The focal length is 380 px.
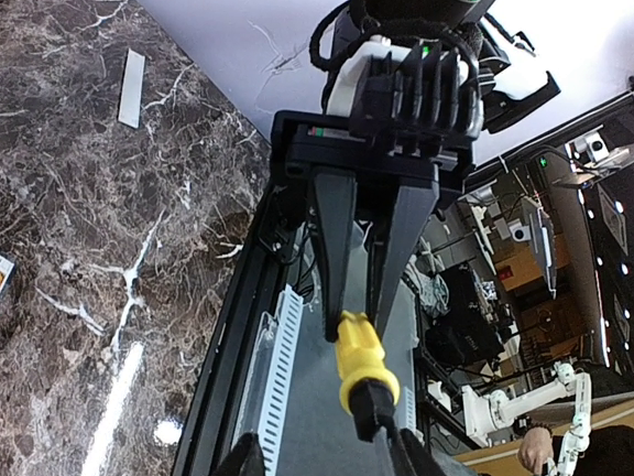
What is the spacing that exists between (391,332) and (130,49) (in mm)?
715

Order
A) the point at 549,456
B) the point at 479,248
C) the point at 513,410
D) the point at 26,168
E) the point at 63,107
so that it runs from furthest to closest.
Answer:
1. the point at 479,248
2. the point at 513,410
3. the point at 549,456
4. the point at 63,107
5. the point at 26,168

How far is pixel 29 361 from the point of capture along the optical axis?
0.718ft

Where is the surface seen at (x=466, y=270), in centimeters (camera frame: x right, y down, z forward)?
(156.6, 33.6, 375.3)

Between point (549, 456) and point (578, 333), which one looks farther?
point (578, 333)

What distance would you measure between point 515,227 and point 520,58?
622mm

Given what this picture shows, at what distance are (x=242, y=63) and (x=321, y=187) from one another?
23.96 inches

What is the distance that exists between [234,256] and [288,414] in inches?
8.30

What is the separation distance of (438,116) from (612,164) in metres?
0.744

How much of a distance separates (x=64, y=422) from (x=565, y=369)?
0.997 metres

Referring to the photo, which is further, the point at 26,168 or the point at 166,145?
the point at 166,145

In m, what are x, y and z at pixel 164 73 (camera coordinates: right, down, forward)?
(-0.232, -0.252, 0.508)

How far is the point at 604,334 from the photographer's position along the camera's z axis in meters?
4.248

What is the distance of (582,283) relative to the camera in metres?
4.480

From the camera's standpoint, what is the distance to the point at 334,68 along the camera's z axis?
7.82 inches

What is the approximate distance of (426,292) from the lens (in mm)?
3677

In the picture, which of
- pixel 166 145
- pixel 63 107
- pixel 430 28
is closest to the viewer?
pixel 430 28

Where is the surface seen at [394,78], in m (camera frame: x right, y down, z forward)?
(0.020, -0.042, 0.092)

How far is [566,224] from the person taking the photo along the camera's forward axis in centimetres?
483.0

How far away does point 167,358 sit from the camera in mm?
331

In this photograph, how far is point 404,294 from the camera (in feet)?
3.059

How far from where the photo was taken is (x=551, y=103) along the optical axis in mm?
632

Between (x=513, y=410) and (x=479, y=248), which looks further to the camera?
(x=479, y=248)
